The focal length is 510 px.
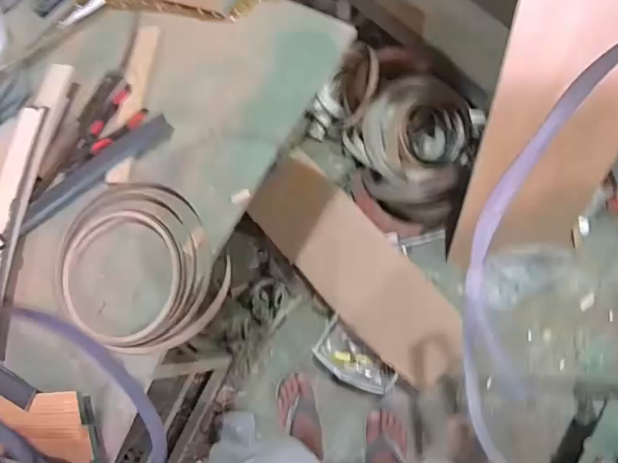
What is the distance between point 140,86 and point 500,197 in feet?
1.932

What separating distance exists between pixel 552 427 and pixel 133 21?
144.1cm

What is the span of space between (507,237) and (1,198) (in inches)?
46.55

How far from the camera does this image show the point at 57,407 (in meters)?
0.612

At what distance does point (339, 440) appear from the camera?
4.124ft

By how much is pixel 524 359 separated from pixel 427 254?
1.346 ft

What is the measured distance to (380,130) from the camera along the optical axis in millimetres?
1293

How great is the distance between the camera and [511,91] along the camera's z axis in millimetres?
851

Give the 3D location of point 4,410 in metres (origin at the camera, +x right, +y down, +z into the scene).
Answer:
(-0.431, 0.240, 0.582)

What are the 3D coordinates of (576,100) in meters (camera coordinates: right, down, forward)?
(0.262, -0.134, 0.445)

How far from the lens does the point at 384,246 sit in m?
1.272

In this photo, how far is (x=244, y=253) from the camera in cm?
143.0

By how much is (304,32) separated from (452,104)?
2.124 ft

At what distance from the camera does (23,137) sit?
2.388 ft

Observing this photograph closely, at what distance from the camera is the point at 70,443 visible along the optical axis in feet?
1.953

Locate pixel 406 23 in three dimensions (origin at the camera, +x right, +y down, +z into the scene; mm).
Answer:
(248, -556, 1258)

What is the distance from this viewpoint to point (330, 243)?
1.257 m
